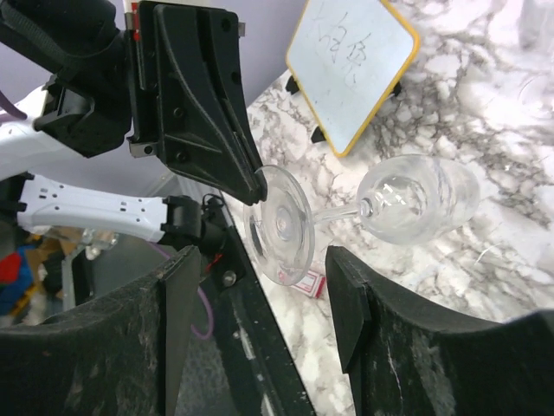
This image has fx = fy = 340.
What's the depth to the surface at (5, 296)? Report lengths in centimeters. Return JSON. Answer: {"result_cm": 208.4}
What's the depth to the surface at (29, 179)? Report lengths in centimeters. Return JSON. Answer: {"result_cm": 45.9}
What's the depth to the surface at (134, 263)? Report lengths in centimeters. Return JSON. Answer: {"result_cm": 80.2}
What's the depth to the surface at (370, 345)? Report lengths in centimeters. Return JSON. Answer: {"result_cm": 8.2}
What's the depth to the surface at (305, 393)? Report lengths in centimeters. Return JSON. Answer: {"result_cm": 48.7}
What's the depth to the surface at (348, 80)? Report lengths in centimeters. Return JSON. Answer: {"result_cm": 52.9}
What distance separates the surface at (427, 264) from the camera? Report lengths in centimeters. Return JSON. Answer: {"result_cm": 45.3}
